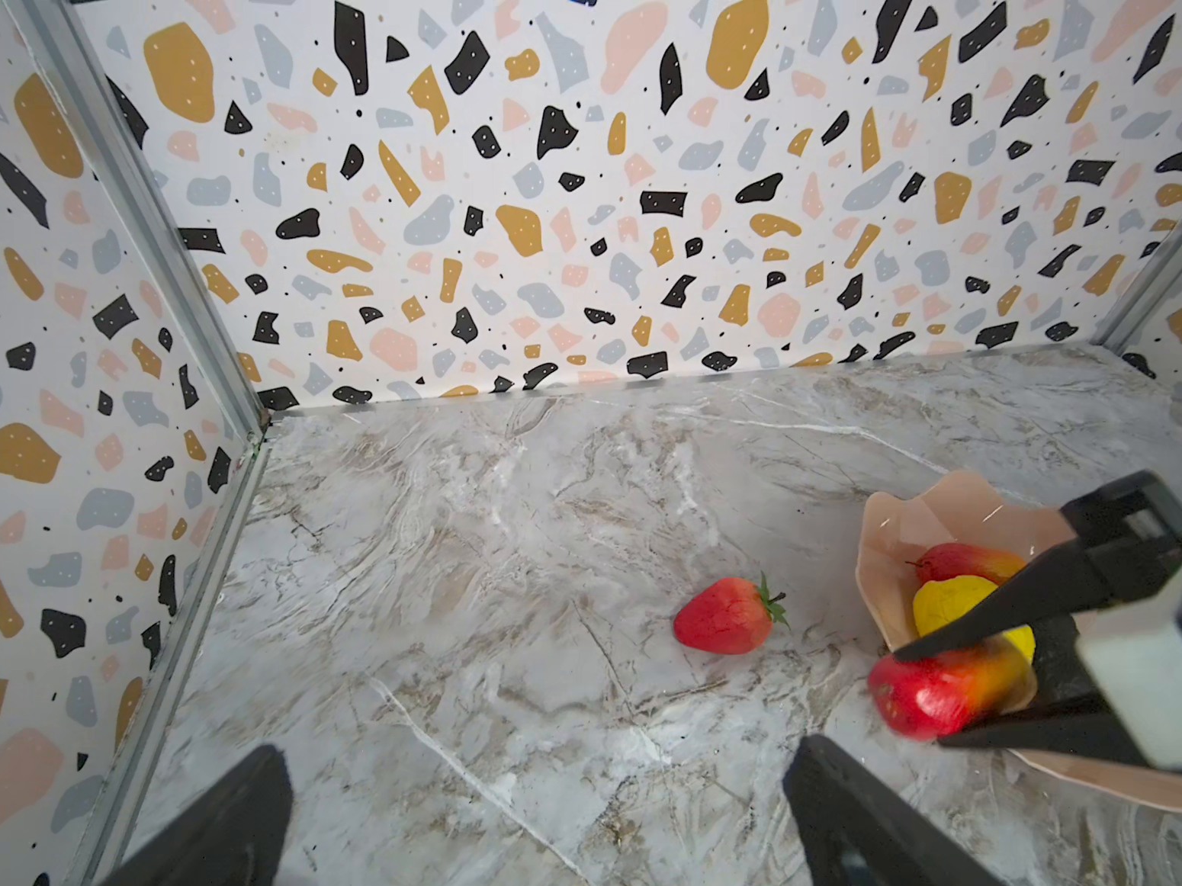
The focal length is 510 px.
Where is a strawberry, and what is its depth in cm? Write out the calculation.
Location: (723, 624)
Endpoints: (674, 620), (783, 612)
Span in pixels = √((783 - 674)² + (620 - 612)²) = 109 px
True span ≈ 8.5 cm
Distance from the camera = focal length × true span / span in pixels = 510 × 8.5 / 109 = 39.8 cm
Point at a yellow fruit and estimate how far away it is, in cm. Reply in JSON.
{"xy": [946, 598], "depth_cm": 38.4}
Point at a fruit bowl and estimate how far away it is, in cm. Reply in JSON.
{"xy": [961, 512], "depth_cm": 45.4}
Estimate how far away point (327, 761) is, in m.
0.374
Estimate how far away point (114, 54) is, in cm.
43.1
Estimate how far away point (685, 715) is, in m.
0.389
